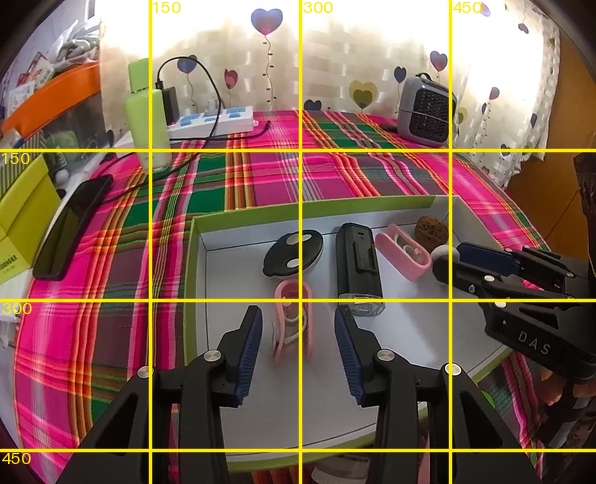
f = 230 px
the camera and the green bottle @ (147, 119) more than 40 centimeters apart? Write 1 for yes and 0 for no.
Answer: 0
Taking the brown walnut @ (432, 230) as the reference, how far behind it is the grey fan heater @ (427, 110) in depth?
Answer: The grey fan heater @ (427, 110) is farther by 13.8 centimeters.
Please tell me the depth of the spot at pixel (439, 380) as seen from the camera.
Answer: Around 6.2 centimeters.
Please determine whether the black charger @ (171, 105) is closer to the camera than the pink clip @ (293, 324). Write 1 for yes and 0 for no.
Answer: 0
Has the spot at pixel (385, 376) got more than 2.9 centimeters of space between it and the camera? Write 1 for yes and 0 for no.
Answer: 1
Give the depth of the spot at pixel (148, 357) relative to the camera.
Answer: The depth is 11.2 centimeters.
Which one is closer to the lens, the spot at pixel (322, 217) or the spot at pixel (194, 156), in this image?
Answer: The nearer one is the spot at pixel (322, 217).
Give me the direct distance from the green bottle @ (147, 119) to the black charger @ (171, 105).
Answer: Just about 11.9 centimeters.
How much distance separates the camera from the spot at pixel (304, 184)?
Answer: 22.9 centimeters.
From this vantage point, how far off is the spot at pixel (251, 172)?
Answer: It's 23.9 centimeters away.
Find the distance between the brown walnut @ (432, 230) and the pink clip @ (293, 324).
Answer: That's roughly 13.4 centimeters.
